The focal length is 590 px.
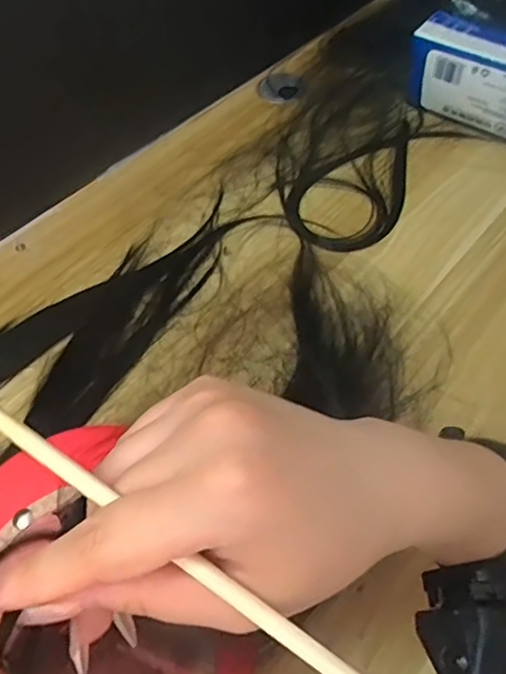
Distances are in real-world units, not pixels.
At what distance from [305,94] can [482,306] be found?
0.343m

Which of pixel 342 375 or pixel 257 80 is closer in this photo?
pixel 342 375

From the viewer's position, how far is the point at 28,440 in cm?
18.8

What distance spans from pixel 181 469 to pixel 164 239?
414 mm

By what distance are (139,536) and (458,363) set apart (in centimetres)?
36.3

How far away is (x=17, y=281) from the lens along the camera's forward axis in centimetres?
54.1

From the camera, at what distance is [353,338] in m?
0.483

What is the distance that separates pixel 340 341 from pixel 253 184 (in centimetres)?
21.1

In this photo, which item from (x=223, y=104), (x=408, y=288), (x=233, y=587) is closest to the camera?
(x=233, y=587)

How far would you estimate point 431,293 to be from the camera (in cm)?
50.5

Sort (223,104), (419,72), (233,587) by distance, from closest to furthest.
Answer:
(233,587), (419,72), (223,104)

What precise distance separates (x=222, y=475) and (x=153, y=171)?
1.673ft

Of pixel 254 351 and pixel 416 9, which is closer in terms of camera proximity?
pixel 254 351

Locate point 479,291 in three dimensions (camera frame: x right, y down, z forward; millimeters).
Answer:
(197, -40, 512)

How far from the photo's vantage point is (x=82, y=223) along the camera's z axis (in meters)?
0.583

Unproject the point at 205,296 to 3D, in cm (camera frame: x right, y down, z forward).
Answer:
(-4.2, -3.6, 52.7)

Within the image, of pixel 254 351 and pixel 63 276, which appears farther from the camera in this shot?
pixel 63 276

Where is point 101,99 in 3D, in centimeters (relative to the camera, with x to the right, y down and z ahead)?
(-26.1, -40.8, 98.8)

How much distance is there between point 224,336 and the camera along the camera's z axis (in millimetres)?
499

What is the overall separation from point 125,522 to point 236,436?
0.126 feet

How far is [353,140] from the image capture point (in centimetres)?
63.7

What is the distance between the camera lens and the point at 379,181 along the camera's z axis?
0.591m

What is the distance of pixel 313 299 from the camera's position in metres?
0.508
